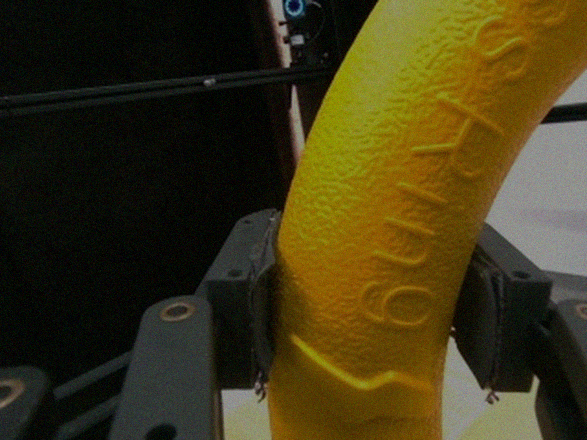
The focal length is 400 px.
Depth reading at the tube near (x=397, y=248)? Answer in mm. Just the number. 67
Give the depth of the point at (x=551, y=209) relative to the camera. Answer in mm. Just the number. 1481
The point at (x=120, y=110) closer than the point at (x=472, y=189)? Nope
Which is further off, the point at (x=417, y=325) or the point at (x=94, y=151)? point at (x=94, y=151)
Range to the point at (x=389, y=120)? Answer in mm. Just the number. 64
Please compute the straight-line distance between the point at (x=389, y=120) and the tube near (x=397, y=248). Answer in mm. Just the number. 21
